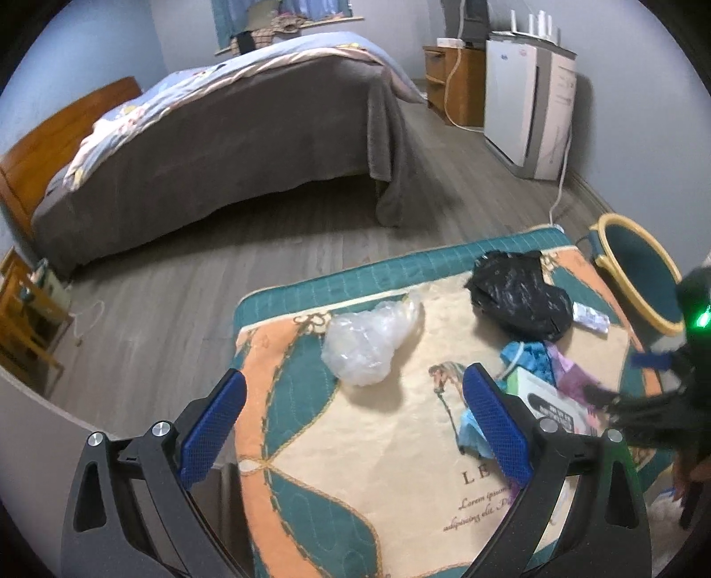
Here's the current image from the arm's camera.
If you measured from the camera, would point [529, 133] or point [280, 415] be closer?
point [280, 415]
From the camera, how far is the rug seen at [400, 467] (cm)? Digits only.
20.9
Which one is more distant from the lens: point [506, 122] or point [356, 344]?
point [506, 122]
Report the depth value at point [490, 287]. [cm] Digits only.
26.9
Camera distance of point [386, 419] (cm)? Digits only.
24.0
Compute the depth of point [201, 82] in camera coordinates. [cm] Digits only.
50.9
